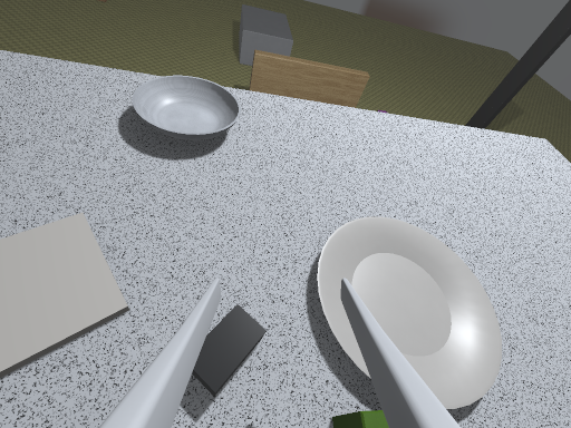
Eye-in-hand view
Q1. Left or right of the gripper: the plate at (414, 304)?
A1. right

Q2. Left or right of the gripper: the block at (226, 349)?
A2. left

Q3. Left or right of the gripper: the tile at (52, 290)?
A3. left

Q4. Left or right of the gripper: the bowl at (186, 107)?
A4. left

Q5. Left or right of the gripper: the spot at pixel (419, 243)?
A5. right

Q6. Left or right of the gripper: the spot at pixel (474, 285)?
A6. right

